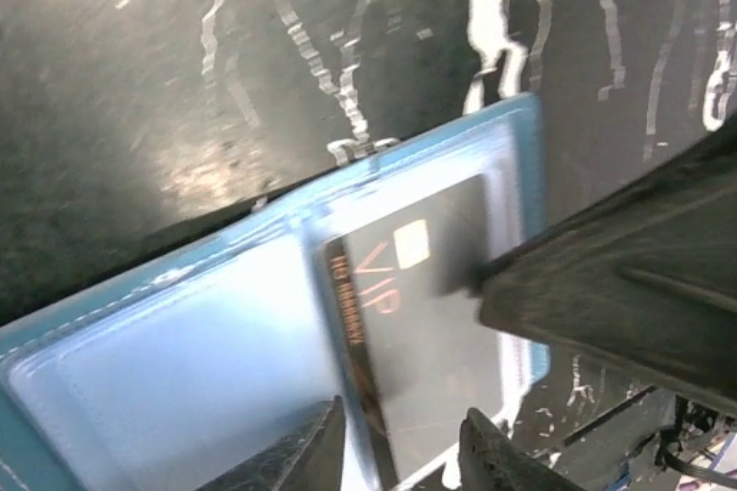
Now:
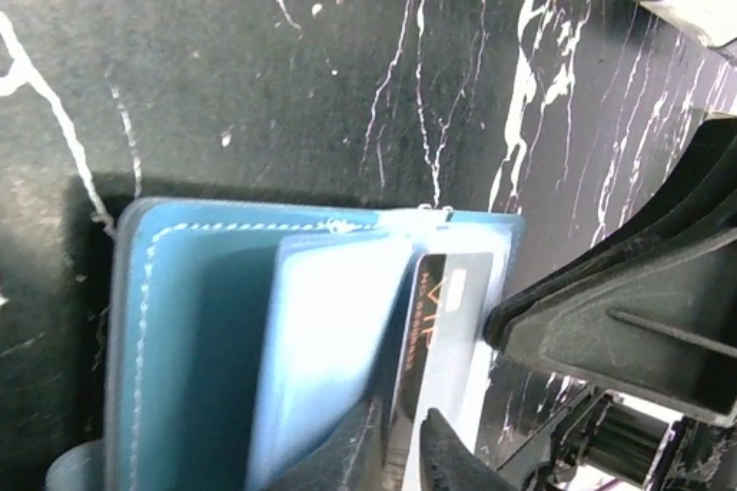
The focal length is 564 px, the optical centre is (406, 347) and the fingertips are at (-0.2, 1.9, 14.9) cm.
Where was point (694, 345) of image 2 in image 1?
out of view
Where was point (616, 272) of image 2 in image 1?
[624, 215]
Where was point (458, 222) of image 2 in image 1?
[396, 167]
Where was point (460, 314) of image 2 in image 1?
[431, 269]
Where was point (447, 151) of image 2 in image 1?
[365, 71]
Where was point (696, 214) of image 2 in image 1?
out of view
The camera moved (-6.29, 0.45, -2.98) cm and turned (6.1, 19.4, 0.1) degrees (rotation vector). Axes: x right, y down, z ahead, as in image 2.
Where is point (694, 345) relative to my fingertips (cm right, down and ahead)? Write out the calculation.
In image 1: out of view, so can't triangulate
Depth ~ 18.3 cm
Right of the camera ~ 9.5 cm
Down from the camera ~ -0.1 cm
From the fingertips = (right, down, depth) - fingertips = (9.5, -0.1, 18.3) - (-0.2, 1.9, 14.9) = (9.7, -2.0, 3.4) cm
Would the fingertips close on that exact spot? no
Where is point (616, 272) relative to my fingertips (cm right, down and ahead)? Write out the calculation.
In image 1: (624, 215)
Lens distortion: small
Corrected for the turn = (624, 215) rotated by (-6.1, -19.4, -0.1) degrees = (421, 284)
Disparity in x = 421 - 616 = -195 px
Pixels from centre = 421 - 406 = 15 px
Depth = (focal length * move right - pixels from centre * move ahead) / disparity = (564 * (-6.29) - 15 * (-2.98)) / (-195) = (-3547.56 - (-44.7)) / (-195) = -3502.86 / (-195) = 18.0 cm
Right of the camera = (x - centre x) * depth / focal length = (616 - 406) * 18.0 / 564 = 6.7 cm
Down from the camera = (y - centre y) * depth / focal length = (272 - 347) * 18.0 / 564 = -2.4 cm
From the fingertips = (right, down, depth) - fingertips = (6.7, -2.4, 18.0) - (-0.2, 1.9, 14.9) = (6.9, -4.3, 3.1) cm
Would the fingertips close on that exact spot? no
